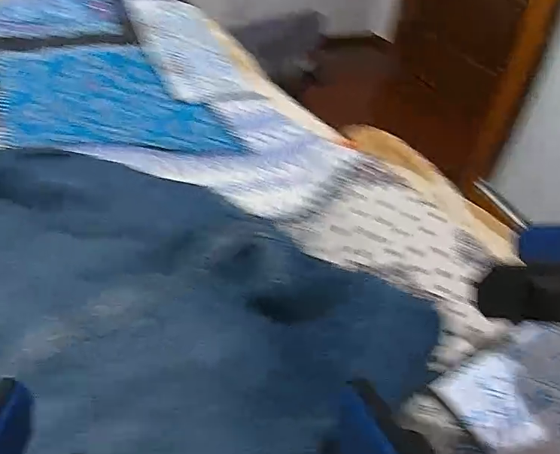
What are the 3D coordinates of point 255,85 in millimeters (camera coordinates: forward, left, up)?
(625, 29, 197)

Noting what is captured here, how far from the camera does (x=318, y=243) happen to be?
344 mm

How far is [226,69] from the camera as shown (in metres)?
0.637

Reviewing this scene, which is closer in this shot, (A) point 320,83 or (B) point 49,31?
(B) point 49,31

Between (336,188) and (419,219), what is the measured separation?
3.02 inches

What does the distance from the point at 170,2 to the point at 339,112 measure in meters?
1.004

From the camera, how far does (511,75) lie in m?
1.075

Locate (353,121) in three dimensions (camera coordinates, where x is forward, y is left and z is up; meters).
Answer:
(1.612, -0.268, 0.374)

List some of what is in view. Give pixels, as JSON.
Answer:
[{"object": "crumpled blue garment", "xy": [124, 306]}]

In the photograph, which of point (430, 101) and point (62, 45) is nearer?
point (62, 45)

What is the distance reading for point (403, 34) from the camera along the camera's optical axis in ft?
6.685

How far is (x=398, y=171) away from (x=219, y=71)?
33.3cm

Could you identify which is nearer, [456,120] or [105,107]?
[105,107]

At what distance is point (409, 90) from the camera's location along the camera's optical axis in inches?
75.91

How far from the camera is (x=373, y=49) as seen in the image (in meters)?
2.189

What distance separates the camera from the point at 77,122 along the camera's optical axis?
1.538ft

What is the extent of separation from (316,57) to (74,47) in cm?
121.5

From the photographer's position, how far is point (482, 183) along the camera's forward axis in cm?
128.6
